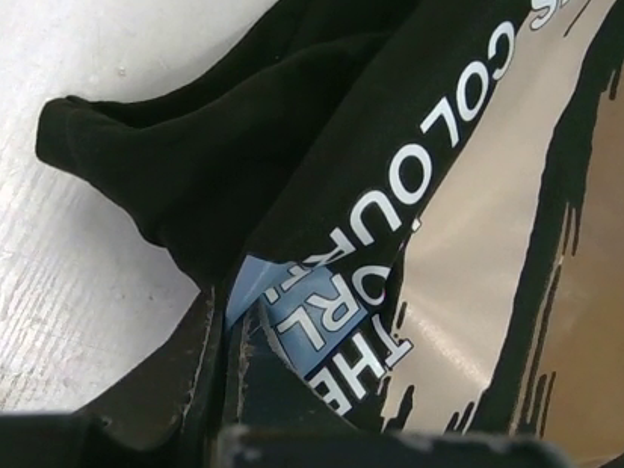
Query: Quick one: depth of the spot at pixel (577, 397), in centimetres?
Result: 23.1 cm
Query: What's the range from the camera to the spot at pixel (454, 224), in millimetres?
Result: 155 mm
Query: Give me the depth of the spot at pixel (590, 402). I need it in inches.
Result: 9.2 in
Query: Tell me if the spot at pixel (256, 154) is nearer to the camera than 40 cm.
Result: yes
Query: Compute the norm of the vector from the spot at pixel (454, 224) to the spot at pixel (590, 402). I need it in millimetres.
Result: 123 mm
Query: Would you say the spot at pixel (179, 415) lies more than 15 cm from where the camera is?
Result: no
